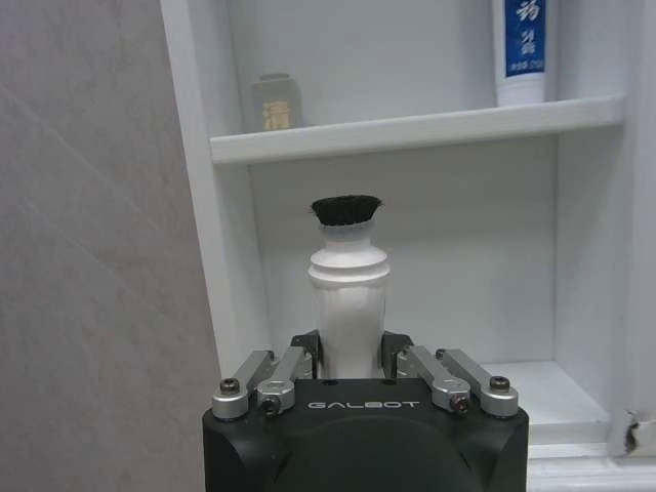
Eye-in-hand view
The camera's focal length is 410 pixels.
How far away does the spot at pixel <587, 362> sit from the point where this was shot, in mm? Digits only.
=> 281
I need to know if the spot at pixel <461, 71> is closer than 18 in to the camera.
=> yep
